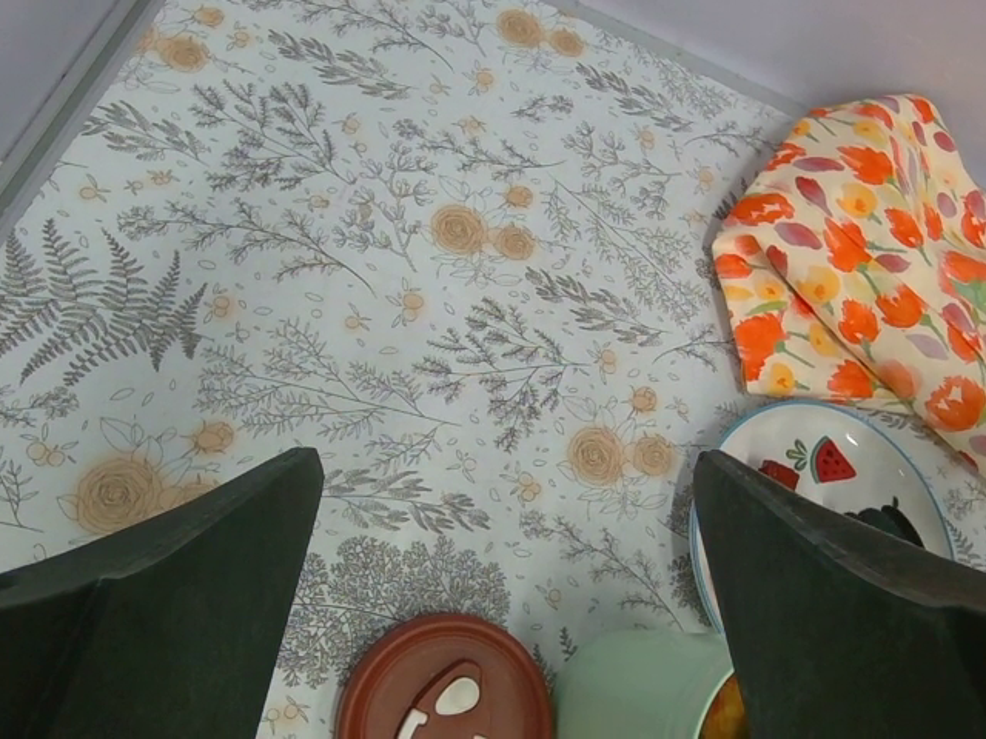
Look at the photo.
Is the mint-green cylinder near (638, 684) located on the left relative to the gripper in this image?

no

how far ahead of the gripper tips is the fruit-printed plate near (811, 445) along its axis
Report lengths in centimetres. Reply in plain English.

The forward distance from the fingertips along the gripper's pointing direction to the fruit-printed plate near (811, 445) is 18.5 cm.

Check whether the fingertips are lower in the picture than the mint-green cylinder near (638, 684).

No.

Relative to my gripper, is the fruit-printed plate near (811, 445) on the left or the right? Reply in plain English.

Aligning the TCP with the fruit-printed plate near (811, 445) requires a shift to the right.

